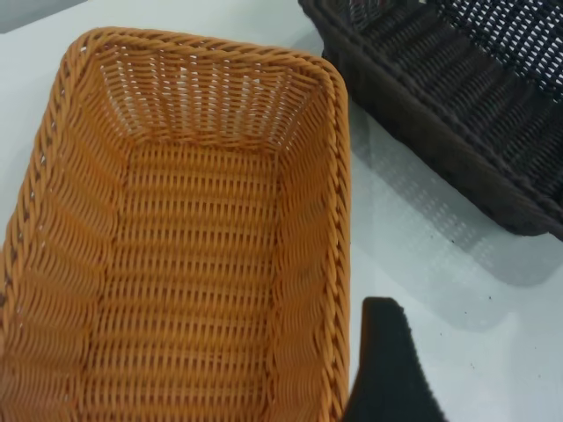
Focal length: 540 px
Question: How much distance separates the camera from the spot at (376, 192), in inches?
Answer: approx. 18.5 in

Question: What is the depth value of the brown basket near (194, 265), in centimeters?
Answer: approx. 40.4 cm

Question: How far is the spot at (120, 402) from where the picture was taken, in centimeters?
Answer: approx. 35.6 cm

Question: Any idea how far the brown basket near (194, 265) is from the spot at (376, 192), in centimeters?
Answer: approx. 17.1 cm

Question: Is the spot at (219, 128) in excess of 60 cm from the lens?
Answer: no

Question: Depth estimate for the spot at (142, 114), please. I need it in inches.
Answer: approx. 17.3 in

